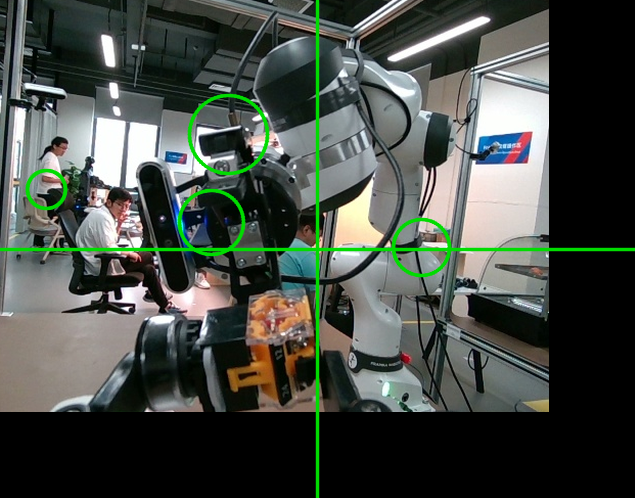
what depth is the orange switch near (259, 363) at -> 13.5 centimeters.
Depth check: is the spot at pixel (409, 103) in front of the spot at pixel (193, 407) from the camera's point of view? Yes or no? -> Yes.
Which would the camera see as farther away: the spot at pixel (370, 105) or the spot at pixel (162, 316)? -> The spot at pixel (370, 105).
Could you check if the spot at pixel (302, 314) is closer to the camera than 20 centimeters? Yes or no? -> Yes.
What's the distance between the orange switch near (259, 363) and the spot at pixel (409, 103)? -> 51.4 centimeters.
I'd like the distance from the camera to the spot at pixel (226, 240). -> 26.8 centimeters.
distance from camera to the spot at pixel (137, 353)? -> 14.1 centimeters.
